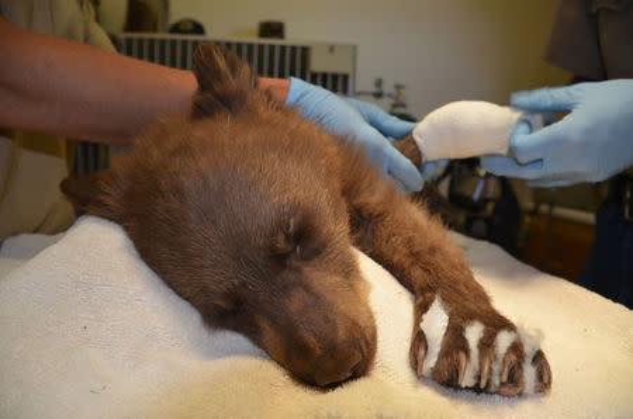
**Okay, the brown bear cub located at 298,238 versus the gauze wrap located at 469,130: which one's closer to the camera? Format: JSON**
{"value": "brown bear cub"}

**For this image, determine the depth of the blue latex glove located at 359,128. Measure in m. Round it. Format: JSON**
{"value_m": 0.66}

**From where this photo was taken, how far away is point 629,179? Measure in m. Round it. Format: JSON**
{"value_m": 0.70}

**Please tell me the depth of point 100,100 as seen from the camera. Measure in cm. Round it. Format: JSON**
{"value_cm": 62}

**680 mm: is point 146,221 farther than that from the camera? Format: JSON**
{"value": false}

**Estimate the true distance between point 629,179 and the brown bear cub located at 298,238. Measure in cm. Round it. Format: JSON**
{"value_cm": 40}

